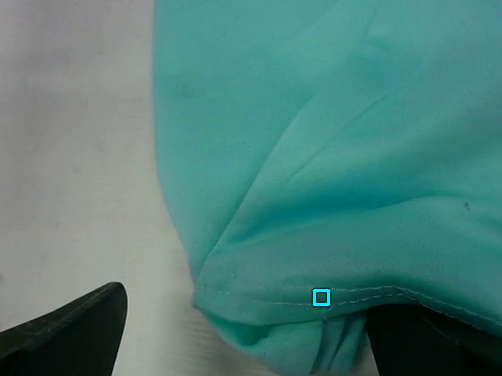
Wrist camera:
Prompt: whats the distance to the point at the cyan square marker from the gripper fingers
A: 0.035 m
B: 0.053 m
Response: A

